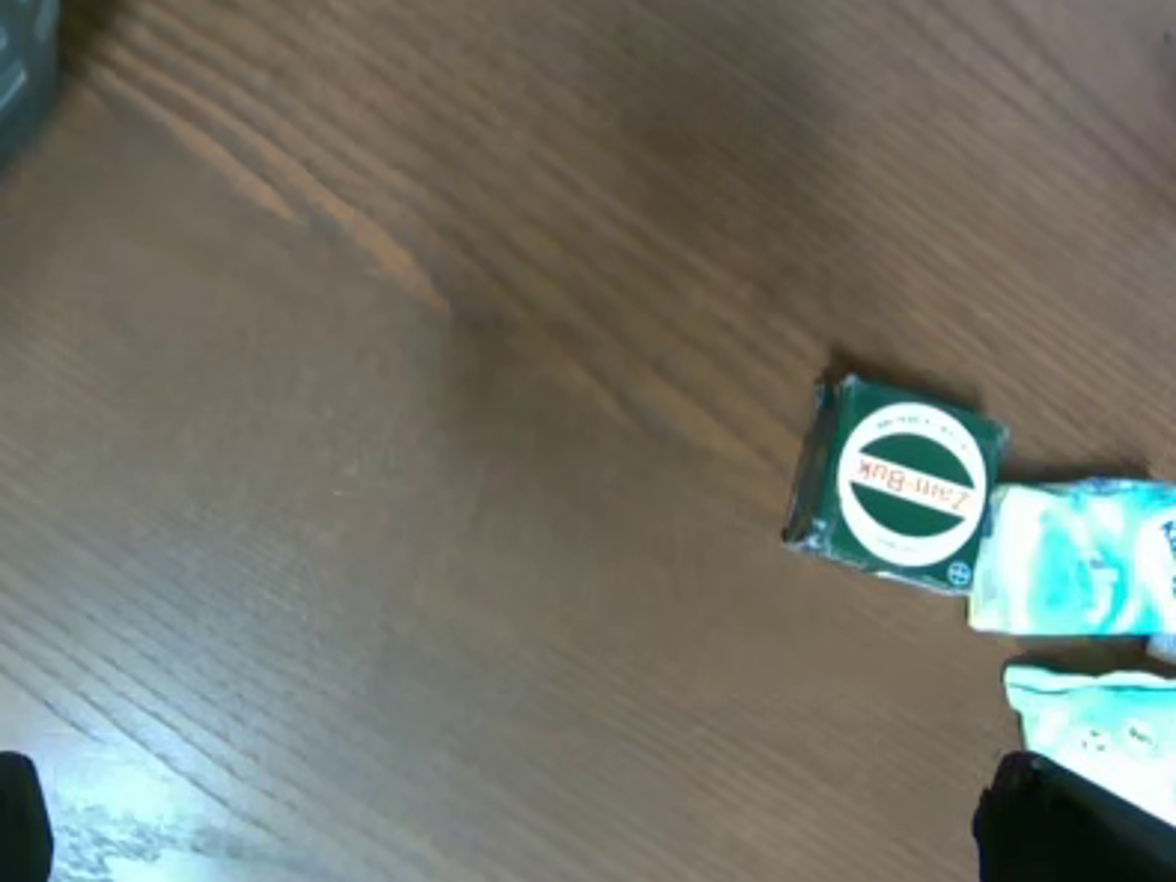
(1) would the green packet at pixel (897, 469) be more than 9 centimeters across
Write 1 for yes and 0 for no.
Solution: 0
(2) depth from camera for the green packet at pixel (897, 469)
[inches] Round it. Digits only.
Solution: 13
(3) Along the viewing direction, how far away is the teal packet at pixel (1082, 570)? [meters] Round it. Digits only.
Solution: 0.33
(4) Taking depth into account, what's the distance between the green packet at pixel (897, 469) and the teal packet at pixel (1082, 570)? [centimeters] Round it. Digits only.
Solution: 7
